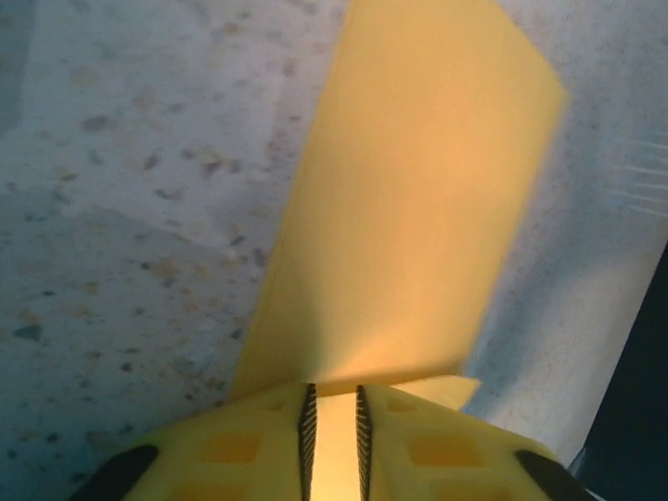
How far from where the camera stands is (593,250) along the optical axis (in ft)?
0.84

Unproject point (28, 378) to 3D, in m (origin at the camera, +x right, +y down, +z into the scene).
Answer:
(-0.040, 0.017, 0.054)

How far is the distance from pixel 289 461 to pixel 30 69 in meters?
0.06

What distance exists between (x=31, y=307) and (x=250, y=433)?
0.04 m

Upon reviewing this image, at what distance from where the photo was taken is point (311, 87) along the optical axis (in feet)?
0.23

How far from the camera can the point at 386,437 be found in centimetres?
6.6

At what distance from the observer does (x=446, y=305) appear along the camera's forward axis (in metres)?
0.14

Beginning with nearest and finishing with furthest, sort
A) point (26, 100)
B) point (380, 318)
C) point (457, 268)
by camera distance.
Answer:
point (26, 100)
point (380, 318)
point (457, 268)

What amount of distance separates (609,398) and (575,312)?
45.7 cm

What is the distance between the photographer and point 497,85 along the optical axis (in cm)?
11.5

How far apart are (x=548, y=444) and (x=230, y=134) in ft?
1.40

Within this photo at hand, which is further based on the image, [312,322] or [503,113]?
[503,113]

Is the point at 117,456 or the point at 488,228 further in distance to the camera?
the point at 488,228

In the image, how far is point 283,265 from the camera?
0.262ft

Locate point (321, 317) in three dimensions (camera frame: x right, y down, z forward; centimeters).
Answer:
(-0.3, 1.5, 9.3)

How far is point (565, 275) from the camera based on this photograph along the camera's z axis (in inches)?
8.99

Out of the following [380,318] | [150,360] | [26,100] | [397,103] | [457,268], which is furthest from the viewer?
[457,268]

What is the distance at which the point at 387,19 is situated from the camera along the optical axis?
79mm

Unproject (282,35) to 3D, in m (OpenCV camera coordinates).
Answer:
(-0.008, -0.034, 0.065)

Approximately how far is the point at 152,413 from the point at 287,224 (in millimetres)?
40

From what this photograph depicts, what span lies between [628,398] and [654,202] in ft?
1.23

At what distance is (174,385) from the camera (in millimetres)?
71

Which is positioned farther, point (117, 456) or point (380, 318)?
point (380, 318)
